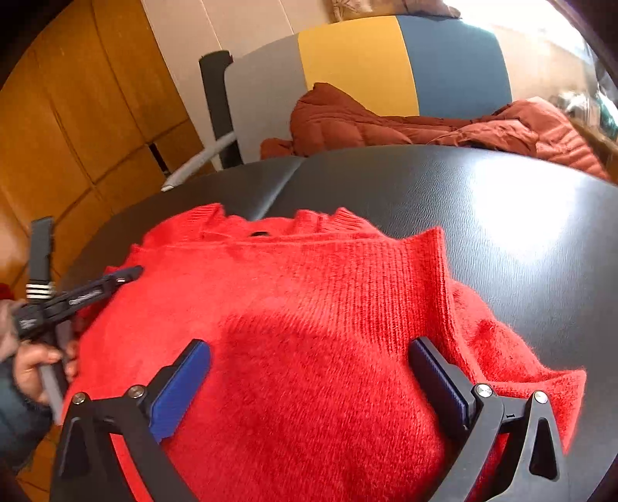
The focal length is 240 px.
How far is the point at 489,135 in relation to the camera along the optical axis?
254mm

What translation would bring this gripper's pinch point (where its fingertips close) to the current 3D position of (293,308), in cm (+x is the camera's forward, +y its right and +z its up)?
(0.1, -0.9, 1.5)

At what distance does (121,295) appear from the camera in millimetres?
177

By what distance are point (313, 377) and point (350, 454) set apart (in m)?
0.038

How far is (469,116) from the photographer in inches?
20.78

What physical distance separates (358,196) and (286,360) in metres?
0.191

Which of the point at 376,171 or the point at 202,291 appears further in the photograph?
the point at 376,171

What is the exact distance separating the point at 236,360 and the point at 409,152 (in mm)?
329

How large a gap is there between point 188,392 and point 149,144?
1372 millimetres

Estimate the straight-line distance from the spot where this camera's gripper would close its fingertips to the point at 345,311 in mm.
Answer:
24

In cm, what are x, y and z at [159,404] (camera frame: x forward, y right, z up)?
(6.1, -5.2, -4.7)

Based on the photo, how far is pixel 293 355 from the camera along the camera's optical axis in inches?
4.19

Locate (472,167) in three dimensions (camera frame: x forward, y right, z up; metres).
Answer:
(0.227, 0.209, 0.131)

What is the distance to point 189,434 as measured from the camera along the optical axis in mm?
79

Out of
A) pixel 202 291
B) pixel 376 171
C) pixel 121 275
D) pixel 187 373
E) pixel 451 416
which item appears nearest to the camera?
pixel 451 416

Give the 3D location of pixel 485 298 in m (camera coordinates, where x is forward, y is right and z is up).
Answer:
(0.124, 0.117, -0.019)

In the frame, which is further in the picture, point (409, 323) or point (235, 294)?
point (235, 294)

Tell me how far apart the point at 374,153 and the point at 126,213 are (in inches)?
28.09

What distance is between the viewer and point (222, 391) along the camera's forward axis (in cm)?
9.9

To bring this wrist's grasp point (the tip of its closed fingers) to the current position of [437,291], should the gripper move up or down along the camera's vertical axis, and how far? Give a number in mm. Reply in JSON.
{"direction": "up", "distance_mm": 25}

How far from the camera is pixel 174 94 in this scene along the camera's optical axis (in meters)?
0.984

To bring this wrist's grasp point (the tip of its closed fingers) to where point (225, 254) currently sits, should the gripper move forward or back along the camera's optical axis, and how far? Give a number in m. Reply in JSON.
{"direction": "forward", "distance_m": 0.065}

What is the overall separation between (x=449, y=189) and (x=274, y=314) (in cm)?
21.6

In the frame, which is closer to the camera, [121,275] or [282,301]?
[282,301]

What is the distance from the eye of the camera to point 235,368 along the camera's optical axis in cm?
10.9

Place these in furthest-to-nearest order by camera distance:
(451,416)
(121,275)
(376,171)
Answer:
(376,171)
(121,275)
(451,416)

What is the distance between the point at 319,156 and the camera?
345 millimetres
